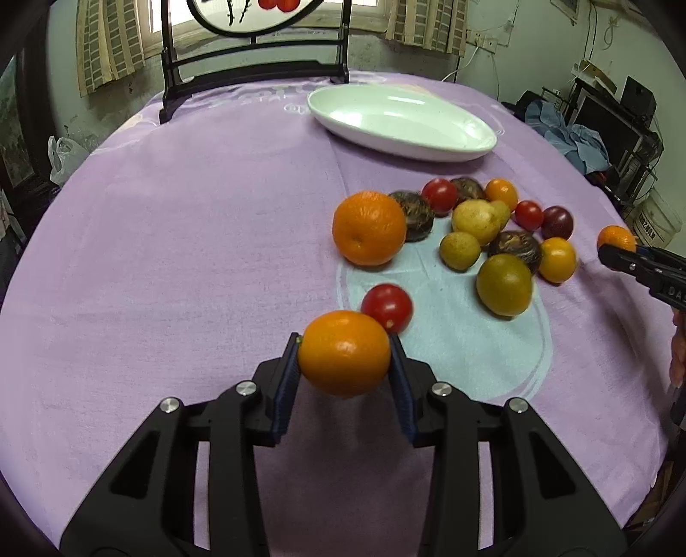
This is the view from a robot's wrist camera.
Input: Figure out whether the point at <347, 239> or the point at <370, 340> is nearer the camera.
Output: The point at <370, 340>
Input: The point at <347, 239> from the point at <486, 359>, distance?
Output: 110 millimetres
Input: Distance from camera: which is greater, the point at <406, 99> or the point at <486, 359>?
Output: The point at <406, 99>
